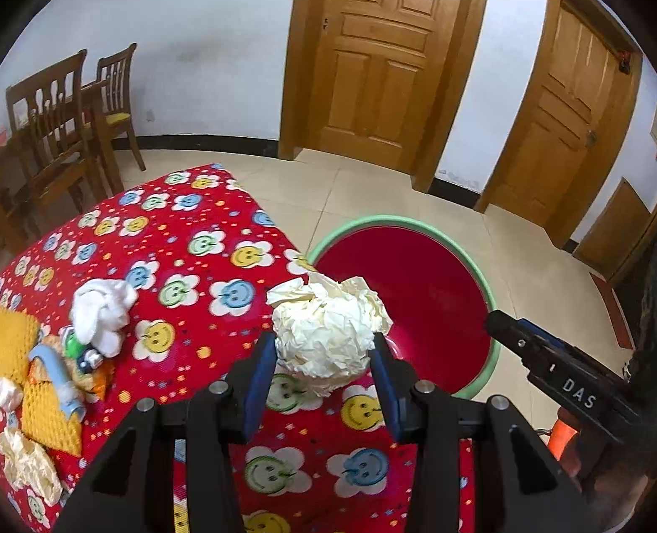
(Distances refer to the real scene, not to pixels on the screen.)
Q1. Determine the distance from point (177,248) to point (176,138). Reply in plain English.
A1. Around 1.89 m.

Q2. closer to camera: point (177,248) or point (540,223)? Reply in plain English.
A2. Point (177,248) is closer to the camera.

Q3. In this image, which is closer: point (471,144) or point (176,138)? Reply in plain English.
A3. Closer: point (471,144)

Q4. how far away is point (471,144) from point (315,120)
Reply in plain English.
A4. Roughly 1.01 m.

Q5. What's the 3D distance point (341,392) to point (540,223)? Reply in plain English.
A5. Straight line: 2.31 m.

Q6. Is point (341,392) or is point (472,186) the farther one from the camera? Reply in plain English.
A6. Point (472,186) is more distant.

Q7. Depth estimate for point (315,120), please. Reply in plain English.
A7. 1.55 m, roughly.

